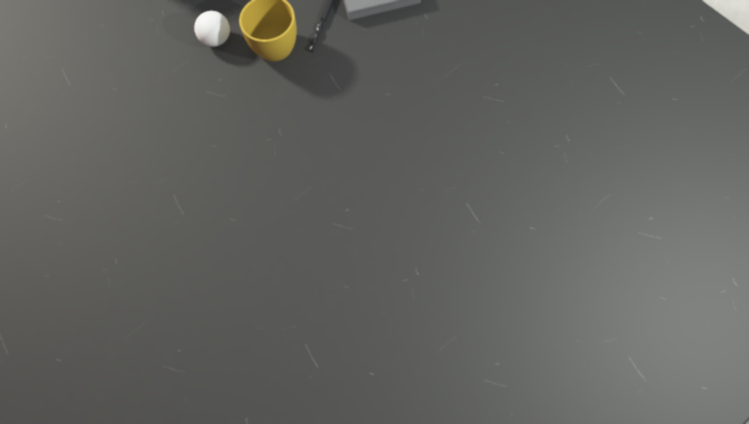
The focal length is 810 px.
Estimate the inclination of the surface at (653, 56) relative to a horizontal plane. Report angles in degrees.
0

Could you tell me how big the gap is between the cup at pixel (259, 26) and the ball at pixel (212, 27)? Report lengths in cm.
2.2

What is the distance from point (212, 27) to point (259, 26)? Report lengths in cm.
5.3

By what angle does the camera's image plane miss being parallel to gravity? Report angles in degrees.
67

